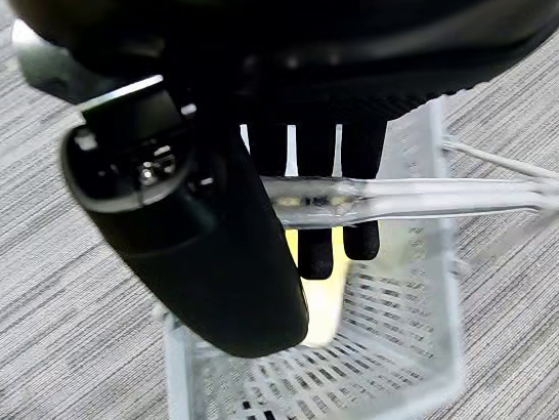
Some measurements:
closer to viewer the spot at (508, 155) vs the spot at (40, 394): spot at (40, 394)
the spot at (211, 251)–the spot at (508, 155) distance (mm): 815
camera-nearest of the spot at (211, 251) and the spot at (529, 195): spot at (211, 251)
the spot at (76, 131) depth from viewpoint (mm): 57
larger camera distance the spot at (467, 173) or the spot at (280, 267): spot at (467, 173)
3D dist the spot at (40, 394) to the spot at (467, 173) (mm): 956
